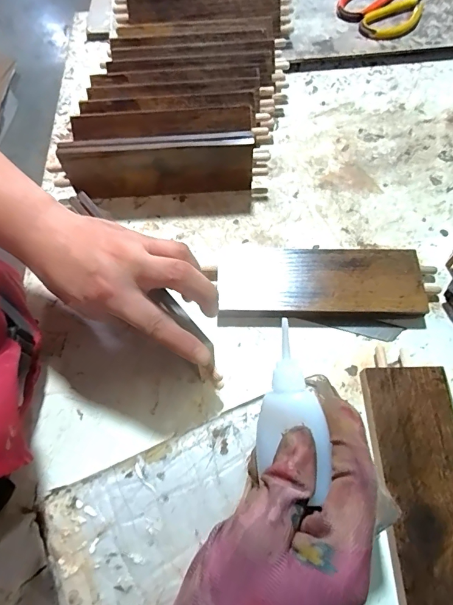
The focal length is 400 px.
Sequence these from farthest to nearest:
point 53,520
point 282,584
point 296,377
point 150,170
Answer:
point 150,170 → point 53,520 → point 296,377 → point 282,584

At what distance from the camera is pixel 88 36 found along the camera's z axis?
0.55 m

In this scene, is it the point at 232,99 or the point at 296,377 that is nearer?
the point at 296,377

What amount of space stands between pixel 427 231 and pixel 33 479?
421mm

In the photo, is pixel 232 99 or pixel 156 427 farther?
pixel 232 99

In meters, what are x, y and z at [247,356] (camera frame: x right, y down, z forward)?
(0.018, 0.048, 0.353)

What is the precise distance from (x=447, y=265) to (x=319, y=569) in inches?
12.27

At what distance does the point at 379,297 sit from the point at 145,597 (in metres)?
0.28

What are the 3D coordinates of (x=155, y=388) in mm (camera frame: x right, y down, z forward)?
(-60, 72, 338)

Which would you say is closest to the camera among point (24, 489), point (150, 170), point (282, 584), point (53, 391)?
point (282, 584)

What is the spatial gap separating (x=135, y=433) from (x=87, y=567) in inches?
4.09

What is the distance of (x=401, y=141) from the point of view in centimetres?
46.0

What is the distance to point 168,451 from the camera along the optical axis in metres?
0.26

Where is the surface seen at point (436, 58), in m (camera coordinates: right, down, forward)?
(0.273, -0.317, 0.521)

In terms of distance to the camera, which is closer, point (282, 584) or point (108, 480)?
point (282, 584)

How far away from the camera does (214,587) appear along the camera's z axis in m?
0.17

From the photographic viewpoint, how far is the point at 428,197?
0.42m

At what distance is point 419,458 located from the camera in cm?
29.9

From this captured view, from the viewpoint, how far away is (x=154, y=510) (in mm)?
240

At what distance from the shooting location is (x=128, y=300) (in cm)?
27.0

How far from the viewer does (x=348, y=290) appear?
0.36m

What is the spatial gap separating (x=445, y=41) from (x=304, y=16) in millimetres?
189

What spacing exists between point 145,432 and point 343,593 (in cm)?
19.4
